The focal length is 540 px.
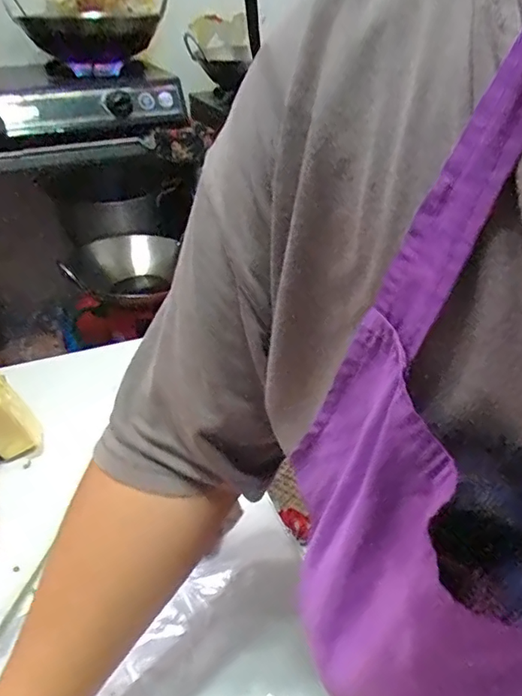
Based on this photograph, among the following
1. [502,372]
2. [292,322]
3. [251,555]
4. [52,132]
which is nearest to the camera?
[502,372]

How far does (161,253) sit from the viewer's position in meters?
1.395

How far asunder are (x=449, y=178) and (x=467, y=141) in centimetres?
1.2

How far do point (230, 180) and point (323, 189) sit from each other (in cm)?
5.8

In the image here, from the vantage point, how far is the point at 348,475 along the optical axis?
0.705 ft

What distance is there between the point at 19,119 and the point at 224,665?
115.2cm

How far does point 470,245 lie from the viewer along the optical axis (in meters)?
0.172

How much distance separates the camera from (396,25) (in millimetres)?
197

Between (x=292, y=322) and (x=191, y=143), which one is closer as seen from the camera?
(x=292, y=322)

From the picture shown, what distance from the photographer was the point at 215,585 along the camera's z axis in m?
0.487

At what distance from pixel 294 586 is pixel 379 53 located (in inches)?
17.13

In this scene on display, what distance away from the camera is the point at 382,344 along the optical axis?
20.4 cm

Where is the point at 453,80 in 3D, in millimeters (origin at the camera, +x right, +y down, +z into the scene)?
(64, -88, 181)

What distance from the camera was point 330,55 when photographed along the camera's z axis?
20.7cm

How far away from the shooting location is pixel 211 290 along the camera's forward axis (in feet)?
0.885

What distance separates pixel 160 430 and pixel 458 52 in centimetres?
23.4

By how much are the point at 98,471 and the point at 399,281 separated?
8.87 inches

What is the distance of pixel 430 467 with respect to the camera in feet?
0.587

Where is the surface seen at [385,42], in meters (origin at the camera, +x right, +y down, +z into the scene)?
(0.045, -0.110, 0.199)

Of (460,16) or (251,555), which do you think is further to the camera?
(251,555)

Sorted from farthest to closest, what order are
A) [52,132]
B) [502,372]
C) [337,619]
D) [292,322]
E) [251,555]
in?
1. [52,132]
2. [251,555]
3. [292,322]
4. [337,619]
5. [502,372]

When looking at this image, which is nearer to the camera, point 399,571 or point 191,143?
point 399,571

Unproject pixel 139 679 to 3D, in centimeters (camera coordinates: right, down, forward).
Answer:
(-9.8, 26.9, 43.2)
